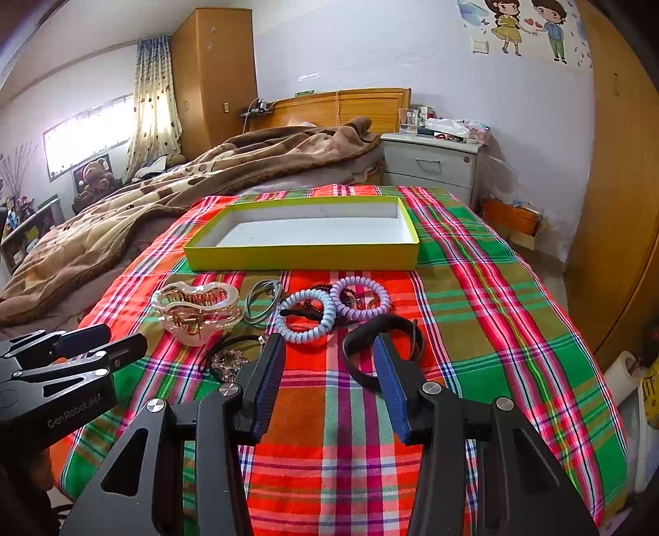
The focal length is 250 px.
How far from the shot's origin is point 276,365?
0.098 meters

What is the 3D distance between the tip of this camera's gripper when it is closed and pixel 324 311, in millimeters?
71

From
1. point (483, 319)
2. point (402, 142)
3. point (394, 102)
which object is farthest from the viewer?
point (394, 102)

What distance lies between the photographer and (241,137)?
54.41 inches

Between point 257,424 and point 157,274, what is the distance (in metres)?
0.305

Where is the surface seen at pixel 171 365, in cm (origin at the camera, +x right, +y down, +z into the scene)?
(-13.3, 7.6, 17.7)

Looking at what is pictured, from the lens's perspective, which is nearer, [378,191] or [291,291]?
[291,291]

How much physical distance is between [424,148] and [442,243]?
2.419ft

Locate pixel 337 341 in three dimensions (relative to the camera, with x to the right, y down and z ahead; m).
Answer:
(0.008, 0.051, 0.196)

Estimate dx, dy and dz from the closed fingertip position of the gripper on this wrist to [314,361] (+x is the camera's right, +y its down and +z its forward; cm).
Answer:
(-1.1, 2.6, 5.1)

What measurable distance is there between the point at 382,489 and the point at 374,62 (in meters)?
1.825

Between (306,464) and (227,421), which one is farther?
(306,464)

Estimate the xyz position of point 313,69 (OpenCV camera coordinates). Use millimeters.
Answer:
(-107, -1533, 1415)

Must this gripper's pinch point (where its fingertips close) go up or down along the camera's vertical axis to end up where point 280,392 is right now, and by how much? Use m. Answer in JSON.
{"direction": "down", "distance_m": 0.043}

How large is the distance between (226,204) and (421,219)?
377mm

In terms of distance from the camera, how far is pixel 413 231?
272 mm

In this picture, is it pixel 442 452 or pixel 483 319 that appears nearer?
pixel 442 452

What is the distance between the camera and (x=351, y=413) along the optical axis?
0.145 metres

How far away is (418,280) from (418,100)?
1411 mm

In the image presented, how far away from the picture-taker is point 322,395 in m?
0.157

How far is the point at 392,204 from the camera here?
1.211ft

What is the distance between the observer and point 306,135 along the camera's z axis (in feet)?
3.928

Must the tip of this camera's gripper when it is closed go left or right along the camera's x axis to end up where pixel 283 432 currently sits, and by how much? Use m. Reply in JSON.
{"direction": "left", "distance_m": 0.028}

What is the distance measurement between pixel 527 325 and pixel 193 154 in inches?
104.41

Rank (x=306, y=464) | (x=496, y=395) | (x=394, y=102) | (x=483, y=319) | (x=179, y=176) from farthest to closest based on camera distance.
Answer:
(x=394, y=102) → (x=179, y=176) → (x=483, y=319) → (x=496, y=395) → (x=306, y=464)

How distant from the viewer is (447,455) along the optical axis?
47 millimetres

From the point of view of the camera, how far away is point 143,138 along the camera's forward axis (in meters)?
1.753
